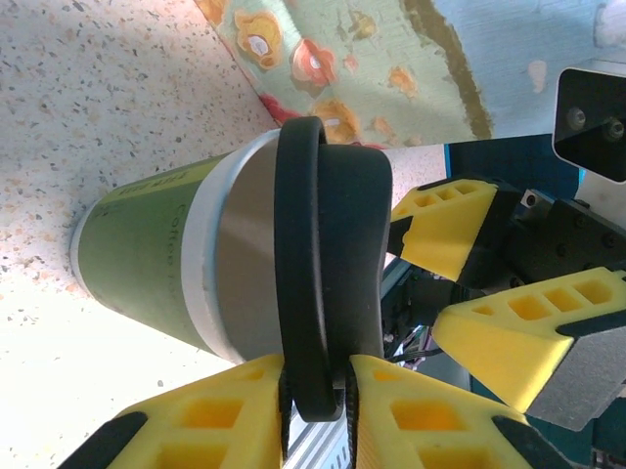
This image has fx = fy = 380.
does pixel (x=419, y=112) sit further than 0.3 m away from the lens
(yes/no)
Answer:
no
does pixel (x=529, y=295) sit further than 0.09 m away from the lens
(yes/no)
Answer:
yes
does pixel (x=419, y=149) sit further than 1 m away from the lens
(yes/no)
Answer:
no
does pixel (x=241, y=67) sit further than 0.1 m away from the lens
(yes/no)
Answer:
yes
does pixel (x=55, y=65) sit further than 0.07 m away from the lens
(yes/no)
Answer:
yes
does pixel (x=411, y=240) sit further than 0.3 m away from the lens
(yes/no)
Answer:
no
